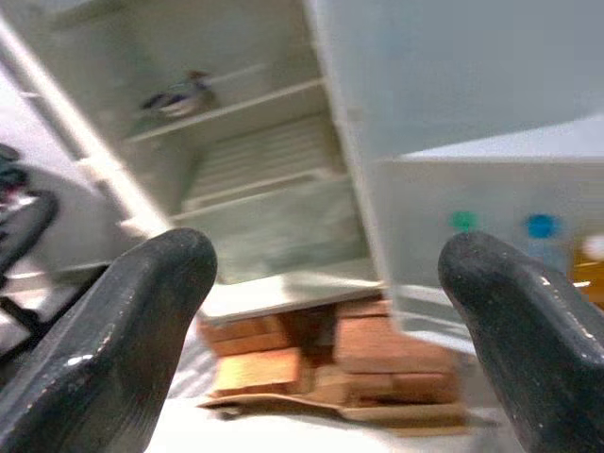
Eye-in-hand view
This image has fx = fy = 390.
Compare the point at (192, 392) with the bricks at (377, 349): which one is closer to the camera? The bricks at (377, 349) is closer.
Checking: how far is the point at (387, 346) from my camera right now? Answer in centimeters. I'd say 74.6 cm.
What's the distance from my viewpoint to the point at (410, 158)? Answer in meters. That's 0.426 m.
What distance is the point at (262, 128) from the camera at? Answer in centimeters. The depth is 93.1 cm.
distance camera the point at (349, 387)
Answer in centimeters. Its depth is about 81.4 cm.
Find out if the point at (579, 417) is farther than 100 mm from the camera No
